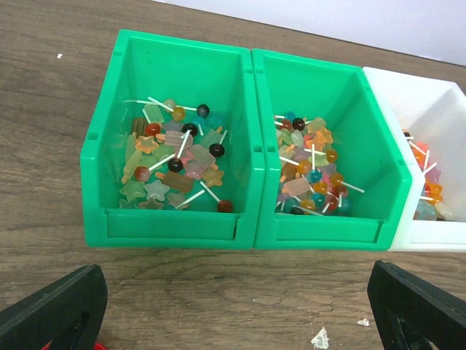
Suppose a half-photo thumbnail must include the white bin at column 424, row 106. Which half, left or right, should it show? right
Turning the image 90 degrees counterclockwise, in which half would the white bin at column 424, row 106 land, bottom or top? top
